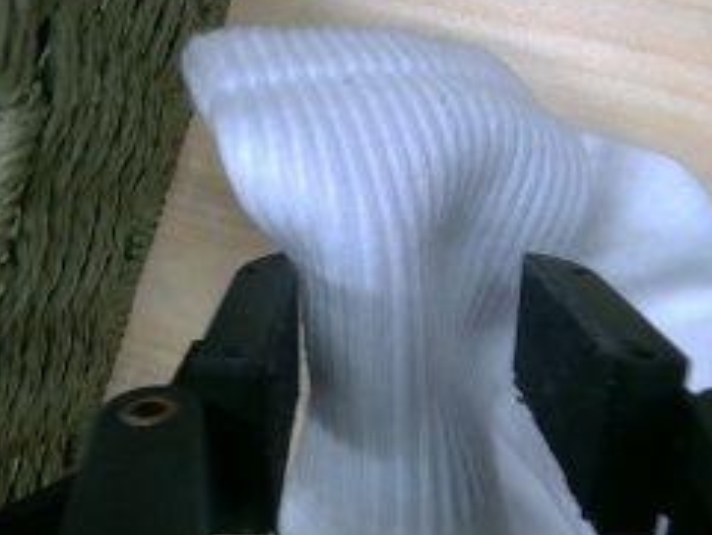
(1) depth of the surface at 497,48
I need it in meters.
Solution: roughly 0.162 m
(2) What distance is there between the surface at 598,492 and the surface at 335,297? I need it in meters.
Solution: roughly 0.047 m
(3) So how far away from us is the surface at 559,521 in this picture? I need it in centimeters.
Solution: roughly 15.3 cm
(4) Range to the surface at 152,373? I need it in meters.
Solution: roughly 0.171 m
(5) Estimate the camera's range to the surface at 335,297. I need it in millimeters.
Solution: roughly 103 mm
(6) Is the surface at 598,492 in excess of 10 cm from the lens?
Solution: nope
